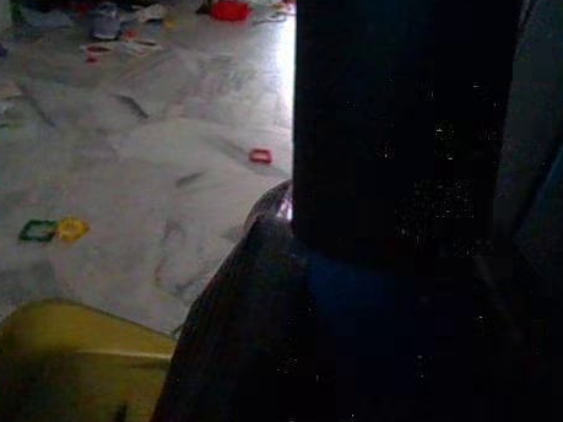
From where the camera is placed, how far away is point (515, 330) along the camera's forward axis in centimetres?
6.1

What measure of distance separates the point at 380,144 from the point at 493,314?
2.8cm

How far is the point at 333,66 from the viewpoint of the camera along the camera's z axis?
54 millimetres

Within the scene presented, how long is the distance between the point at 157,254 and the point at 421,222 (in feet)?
3.838

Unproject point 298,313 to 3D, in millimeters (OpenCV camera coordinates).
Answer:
(2, 12, 62)

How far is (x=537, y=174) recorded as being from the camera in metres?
0.380

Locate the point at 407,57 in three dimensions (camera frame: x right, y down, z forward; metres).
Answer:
(0.013, -0.016, 0.051)

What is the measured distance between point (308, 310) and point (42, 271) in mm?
1155

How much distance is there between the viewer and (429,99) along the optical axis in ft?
0.172

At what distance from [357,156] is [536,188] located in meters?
0.383

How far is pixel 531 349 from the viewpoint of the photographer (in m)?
0.060

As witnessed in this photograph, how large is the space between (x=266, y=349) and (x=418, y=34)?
1.52 inches

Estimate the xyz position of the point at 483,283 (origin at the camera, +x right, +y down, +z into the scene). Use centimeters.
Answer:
(2.6, 1.0, 6.4)

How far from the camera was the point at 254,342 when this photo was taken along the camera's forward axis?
5.8 centimetres

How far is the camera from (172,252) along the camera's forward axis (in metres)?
1.192

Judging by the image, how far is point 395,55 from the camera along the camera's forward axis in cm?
5.1

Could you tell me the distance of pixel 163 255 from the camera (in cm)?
118.2
